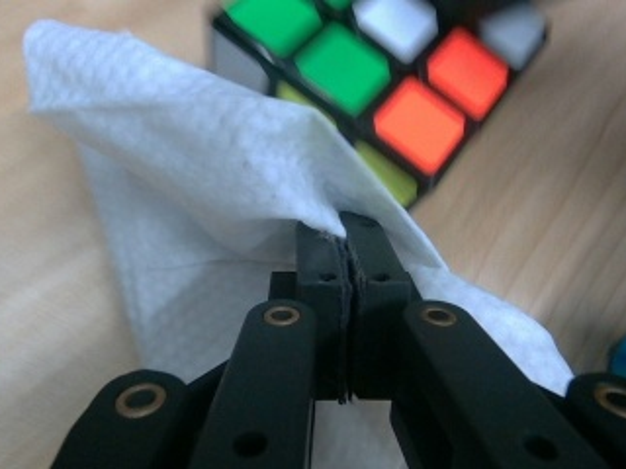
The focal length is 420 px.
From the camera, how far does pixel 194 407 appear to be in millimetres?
61

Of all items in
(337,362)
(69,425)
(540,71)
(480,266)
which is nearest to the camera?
(337,362)

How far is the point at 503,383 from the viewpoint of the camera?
5.6 cm

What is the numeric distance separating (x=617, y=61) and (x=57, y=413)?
24.1 centimetres

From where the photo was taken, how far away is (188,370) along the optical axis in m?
0.10

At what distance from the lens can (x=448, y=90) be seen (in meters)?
0.09

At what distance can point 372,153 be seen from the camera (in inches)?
3.42

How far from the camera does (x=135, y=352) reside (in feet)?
0.34

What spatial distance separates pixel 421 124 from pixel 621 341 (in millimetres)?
113

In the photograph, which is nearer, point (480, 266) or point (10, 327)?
point (10, 327)

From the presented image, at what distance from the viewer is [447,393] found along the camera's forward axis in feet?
0.18

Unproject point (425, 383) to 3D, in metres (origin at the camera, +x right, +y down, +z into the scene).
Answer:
(0.016, 0.022, 0.062)

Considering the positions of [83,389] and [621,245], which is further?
[621,245]

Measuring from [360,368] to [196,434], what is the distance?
0.03 m

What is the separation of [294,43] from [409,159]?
32 mm

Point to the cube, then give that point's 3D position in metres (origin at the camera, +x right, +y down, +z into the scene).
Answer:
[370,67], at (0.012, -0.034, 0.085)

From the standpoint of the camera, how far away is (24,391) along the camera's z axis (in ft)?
0.33

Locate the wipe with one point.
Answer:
(204,147)

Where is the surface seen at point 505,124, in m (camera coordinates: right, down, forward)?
(0.072, -0.041, 0.161)
